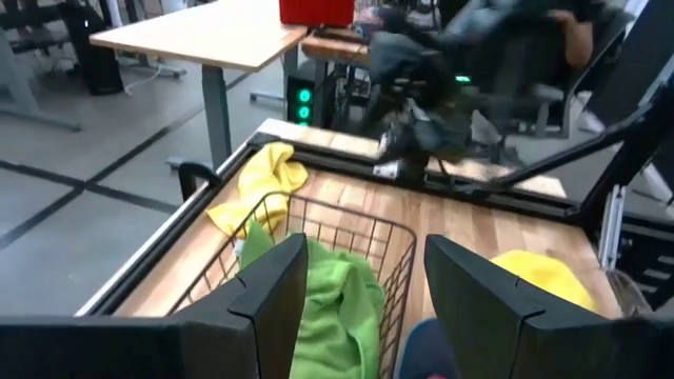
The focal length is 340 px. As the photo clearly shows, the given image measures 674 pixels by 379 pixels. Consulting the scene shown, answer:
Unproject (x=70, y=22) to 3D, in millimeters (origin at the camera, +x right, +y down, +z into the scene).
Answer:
(-2139, -1349, 2681)

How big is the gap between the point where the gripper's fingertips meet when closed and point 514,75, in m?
0.23

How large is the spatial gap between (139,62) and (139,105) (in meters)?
0.93

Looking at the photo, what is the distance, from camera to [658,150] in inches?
23.25

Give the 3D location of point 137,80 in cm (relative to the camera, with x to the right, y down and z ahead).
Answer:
(-192.4, -106.6, 322.2)

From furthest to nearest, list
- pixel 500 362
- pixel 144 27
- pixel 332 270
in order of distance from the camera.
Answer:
1. pixel 144 27
2. pixel 332 270
3. pixel 500 362

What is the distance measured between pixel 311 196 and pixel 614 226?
0.56 m

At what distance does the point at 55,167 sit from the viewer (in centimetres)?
205.8

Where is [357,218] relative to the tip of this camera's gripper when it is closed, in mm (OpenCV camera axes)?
(24, 30, 542)

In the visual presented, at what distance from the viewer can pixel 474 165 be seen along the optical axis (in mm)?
830

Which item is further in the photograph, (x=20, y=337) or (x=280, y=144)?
(x=280, y=144)

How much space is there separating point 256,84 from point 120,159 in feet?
4.88

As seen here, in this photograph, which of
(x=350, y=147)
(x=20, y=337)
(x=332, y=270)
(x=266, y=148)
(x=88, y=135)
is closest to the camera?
(x=20, y=337)

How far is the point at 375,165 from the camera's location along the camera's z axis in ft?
2.51

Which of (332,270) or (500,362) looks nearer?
(500,362)

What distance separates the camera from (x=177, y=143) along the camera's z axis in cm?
240.8

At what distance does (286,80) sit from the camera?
7.621 feet

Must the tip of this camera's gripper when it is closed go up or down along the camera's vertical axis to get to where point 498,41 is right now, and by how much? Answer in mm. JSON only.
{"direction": "up", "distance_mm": 132}

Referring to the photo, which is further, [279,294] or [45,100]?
[45,100]

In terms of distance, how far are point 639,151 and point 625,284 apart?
9.11 inches

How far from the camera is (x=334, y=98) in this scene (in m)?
2.42

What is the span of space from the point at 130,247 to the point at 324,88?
1.40 m

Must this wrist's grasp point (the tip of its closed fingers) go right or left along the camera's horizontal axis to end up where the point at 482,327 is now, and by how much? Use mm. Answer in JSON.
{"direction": "right", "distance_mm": 21}

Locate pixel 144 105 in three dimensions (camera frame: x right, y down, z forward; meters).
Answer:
(-1.628, -0.725, 2.834)

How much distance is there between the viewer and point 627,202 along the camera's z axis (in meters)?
0.65

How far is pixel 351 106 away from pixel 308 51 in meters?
1.16

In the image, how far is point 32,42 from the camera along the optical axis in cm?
280.9
